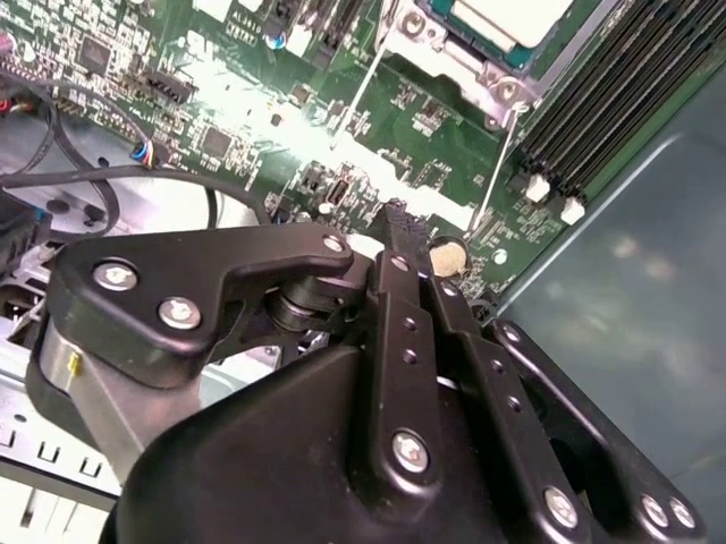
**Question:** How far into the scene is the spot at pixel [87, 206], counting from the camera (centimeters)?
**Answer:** 24.3 cm

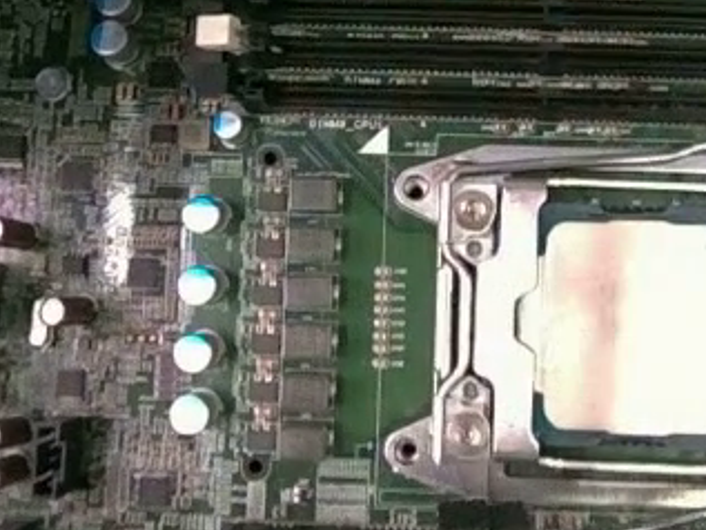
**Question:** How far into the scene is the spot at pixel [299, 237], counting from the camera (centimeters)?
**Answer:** 18.8 cm

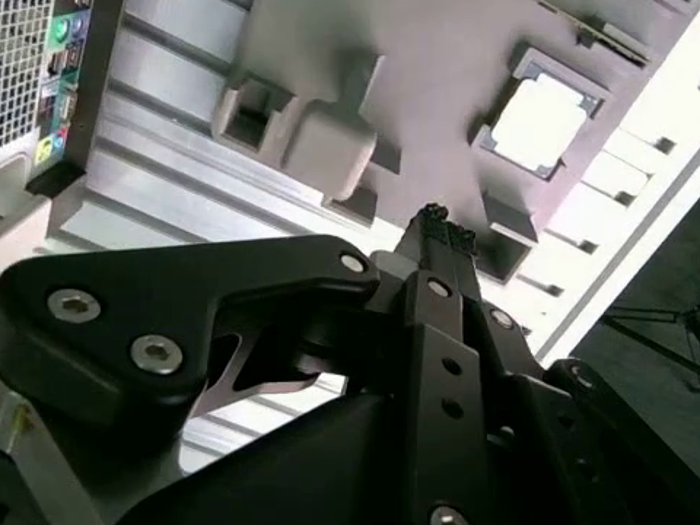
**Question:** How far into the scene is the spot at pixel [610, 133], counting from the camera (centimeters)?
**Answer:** 33.8 cm

